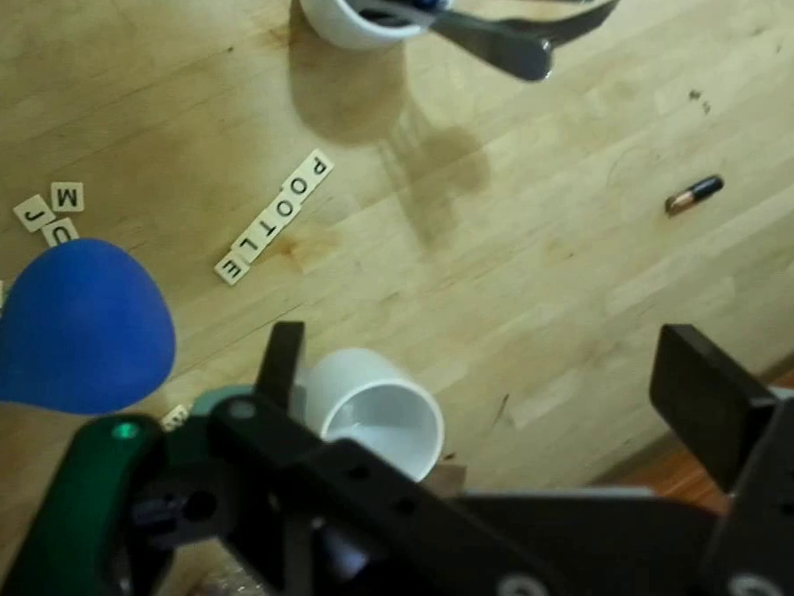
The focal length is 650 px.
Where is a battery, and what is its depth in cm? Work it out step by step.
Position in the image: (696, 195)
Edge pixels: (665, 210), (723, 179)
Apparent size = √((723 − 665)² + (210 − 179)²) = 66 px
True size ≈ 5.7 cm
Distance = focal length × true size / apparent size = 650 × 5.7 / 66 = 56.1 cm
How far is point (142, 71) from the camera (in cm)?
42.2
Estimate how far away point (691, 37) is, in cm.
52.9
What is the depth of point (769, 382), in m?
0.62
